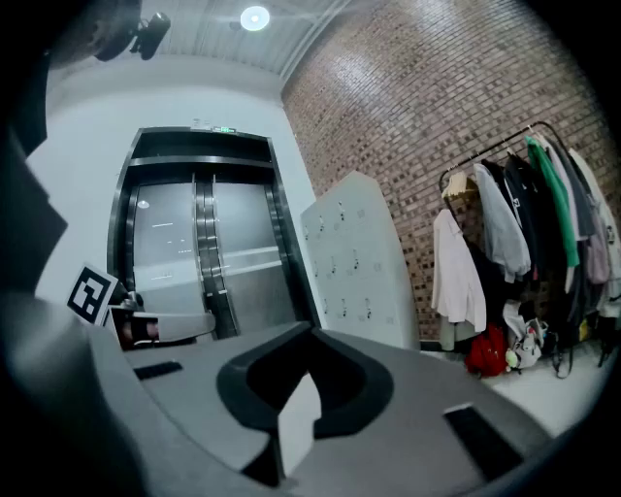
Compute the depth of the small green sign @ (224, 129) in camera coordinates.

160.1 cm.

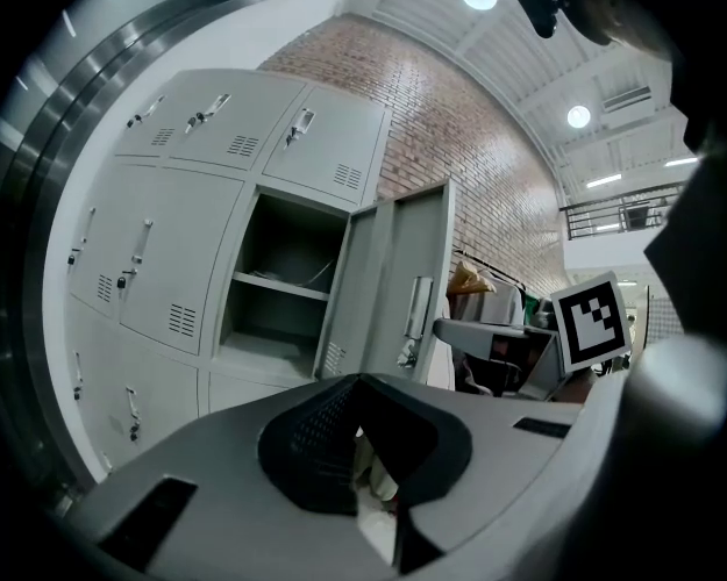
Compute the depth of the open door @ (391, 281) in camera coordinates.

28.4 cm.

